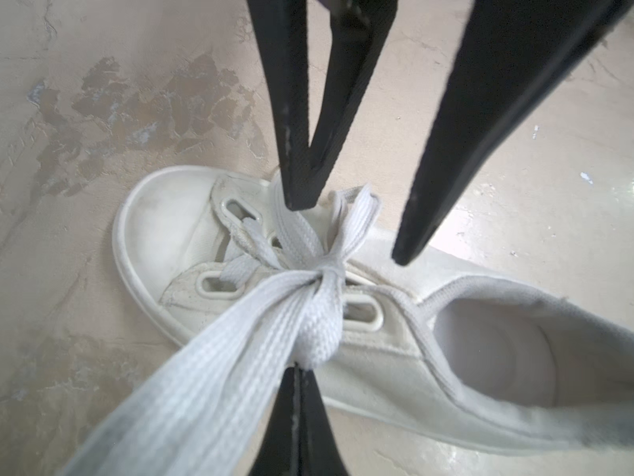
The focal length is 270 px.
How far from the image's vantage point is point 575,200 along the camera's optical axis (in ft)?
0.713

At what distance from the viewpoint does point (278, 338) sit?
7.4 centimetres

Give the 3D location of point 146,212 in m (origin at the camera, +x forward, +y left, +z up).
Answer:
(0.126, 0.085, 0.012)

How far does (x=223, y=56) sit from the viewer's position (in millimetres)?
230

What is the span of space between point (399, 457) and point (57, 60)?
379mm

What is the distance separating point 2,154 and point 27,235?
0.236 feet

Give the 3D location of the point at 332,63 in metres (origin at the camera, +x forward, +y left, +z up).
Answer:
(0.097, -0.005, 0.061)

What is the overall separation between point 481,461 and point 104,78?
14.50 inches

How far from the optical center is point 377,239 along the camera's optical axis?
126 millimetres

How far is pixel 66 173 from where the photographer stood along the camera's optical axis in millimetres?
182

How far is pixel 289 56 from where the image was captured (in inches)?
2.58

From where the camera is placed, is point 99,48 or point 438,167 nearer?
point 438,167

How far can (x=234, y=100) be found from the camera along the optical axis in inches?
8.51

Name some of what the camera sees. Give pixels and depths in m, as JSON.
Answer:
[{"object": "knot", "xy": [329, 275], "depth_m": 0.097}]

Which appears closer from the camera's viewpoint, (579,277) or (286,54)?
(286,54)

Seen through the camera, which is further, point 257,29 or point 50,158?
point 50,158

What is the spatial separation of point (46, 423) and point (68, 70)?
25.1cm

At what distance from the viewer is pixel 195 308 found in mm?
123
